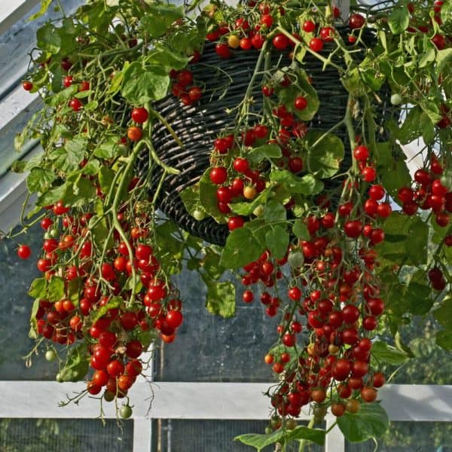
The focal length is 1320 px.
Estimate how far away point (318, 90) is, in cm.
173.1
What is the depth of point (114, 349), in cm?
163.6
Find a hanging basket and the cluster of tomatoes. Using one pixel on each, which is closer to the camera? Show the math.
Hanging basket: at (218, 120), depth: about 174.0 cm
Cluster of tomatoes: at (325, 306), depth: about 158.0 cm
Depths: 158.0 < 174.0
Closer: cluster of tomatoes
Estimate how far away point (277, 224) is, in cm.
157.3
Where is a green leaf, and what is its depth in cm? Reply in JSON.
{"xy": [282, 437], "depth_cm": 172.0}
